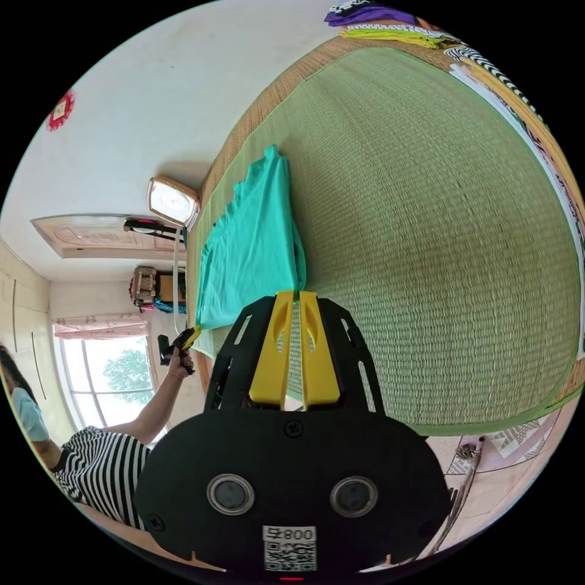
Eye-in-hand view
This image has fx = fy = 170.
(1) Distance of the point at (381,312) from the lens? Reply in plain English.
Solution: From the viewpoint of this photo, the point at (381,312) is 6.2 inches away.
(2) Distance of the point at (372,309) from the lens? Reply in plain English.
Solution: From the viewpoint of this photo, the point at (372,309) is 6.5 inches away.
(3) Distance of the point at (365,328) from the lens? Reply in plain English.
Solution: From the viewpoint of this photo, the point at (365,328) is 6.7 inches away.
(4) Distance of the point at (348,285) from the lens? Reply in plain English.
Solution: From the viewpoint of this photo, the point at (348,285) is 7.4 inches away.
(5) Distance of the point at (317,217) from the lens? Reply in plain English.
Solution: From the viewpoint of this photo, the point at (317,217) is 8.6 inches away.
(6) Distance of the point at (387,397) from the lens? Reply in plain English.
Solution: From the viewpoint of this photo, the point at (387,397) is 5.7 inches away.
